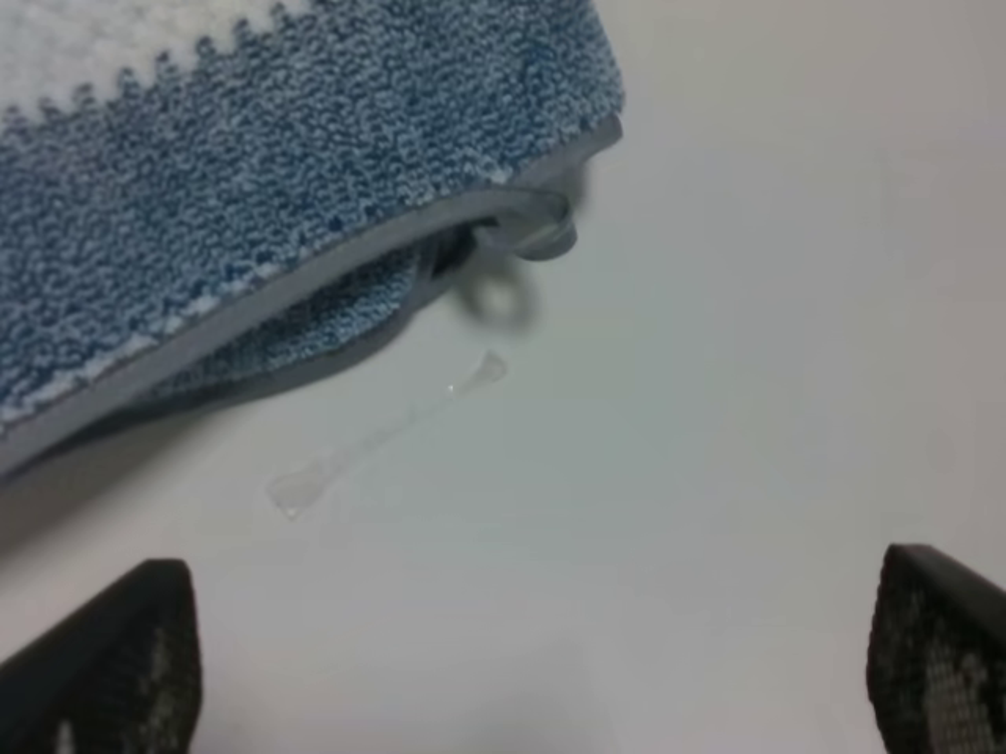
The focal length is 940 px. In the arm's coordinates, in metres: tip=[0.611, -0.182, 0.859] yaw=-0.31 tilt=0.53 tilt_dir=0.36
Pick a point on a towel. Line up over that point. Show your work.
Towel: at (242, 184)
Spot straight below the gripper: (307, 479)
Gap right in the image ~ -0.019 m
Gap up in the image ~ 0.065 m
Image right, in the arm's axes = (cos(yaw), sin(yaw)) = (cos(-0.31), sin(-0.31)) = (0.952, -0.305)
Image up, in the arm's axes = (-sin(yaw), cos(yaw)) = (0.305, 0.952)
Move = gap right * image right + gap up * image up = -0.019 * (0.952, -0.305) + 0.065 * (0.305, 0.952) = (0.002, 0.068) m
Goal = tip + move = (0.611, -0.182) + (0.002, 0.068) = (0.613, -0.114) m
Distance to move = sqrt(0.002**2 + 0.068**2) = 0.068 m
Lined up before moving (within 0.02 m)? 0.068 >= 0.02, so no
